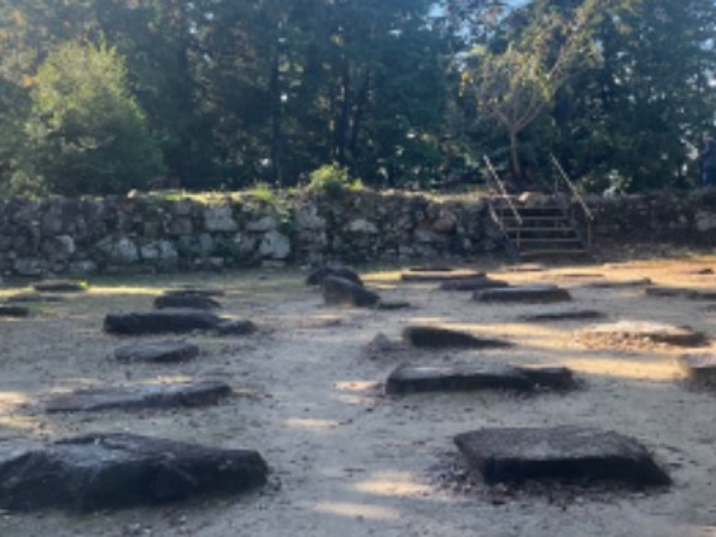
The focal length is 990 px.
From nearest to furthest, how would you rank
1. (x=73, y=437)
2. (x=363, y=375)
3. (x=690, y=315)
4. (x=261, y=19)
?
(x=73, y=437), (x=363, y=375), (x=690, y=315), (x=261, y=19)

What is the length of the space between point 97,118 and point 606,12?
15.6 m

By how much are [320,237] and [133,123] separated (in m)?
4.34

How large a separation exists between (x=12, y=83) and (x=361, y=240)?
26.5 feet

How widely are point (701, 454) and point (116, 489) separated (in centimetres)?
215

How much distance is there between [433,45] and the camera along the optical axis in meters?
27.1

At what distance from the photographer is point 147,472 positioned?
10.9 ft

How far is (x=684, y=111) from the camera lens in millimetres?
27344

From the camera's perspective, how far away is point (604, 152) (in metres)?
26.5

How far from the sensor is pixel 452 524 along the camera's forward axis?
306cm

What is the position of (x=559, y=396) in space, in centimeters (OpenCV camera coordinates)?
(101, 64, 495)

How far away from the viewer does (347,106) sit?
27.0 metres

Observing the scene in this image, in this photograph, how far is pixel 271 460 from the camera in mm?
3930

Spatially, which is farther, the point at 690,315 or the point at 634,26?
the point at 634,26

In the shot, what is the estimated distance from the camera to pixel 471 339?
267 inches

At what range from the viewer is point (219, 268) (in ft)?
51.6

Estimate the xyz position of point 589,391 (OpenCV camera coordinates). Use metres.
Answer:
(1.19, 0.63, 5.08)

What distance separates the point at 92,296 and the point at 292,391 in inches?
262

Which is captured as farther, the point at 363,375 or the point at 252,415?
the point at 363,375

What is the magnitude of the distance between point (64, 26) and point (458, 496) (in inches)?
977

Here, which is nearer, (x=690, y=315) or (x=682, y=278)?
(x=690, y=315)

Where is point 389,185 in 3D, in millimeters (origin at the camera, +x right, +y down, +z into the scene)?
(838, -2227, 26538)

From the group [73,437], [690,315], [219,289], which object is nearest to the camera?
[73,437]
